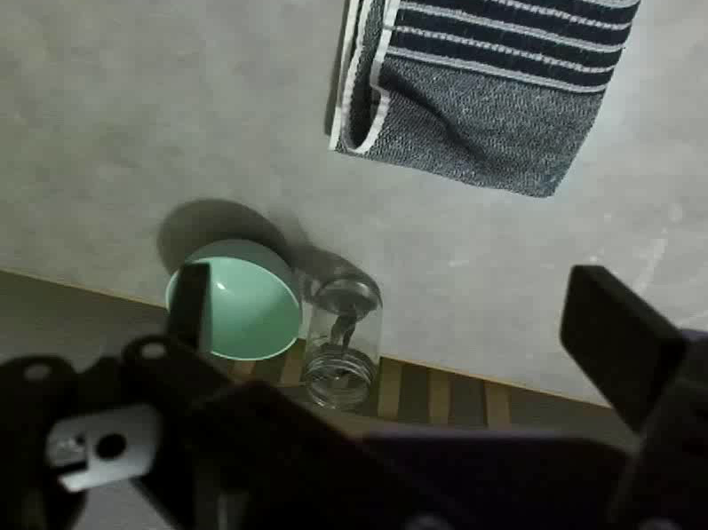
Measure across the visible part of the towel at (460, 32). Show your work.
Real size ≈ 21.5 cm
Opposite edges: (348, 12), (618, 60)
Size in pixels = √((618 - 348)² + (60 - 12)²) = 274 px
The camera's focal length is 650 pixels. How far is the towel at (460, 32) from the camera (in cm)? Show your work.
Depth = focal length · real size / size in pixels = 650 · 21.5 / 274 = 51.0 cm
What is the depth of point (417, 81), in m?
0.556
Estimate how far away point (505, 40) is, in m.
0.517
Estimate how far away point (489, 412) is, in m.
0.788
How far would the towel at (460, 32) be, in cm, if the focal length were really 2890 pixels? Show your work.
Depth = focal length · real size / size in pixels = 2890 · 21.5 / 274 = 226.8 cm
